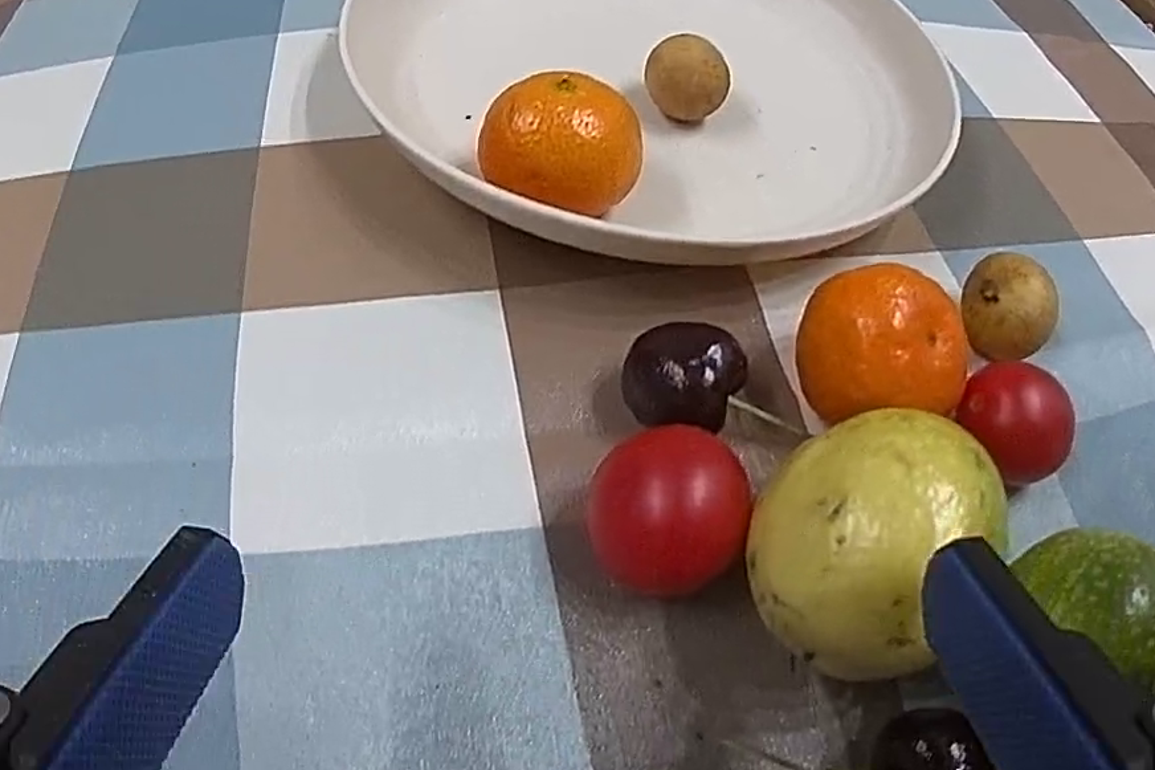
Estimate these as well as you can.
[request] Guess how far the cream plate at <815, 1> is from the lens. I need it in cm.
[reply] 33.6 centimetres
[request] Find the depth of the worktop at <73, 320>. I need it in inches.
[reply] 8.3 inches
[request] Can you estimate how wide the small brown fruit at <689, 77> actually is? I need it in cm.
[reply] 3.0 centimetres
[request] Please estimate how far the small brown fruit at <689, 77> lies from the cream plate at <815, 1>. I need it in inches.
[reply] 4.4 inches
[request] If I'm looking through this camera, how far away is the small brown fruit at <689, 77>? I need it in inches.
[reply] 10.5 inches
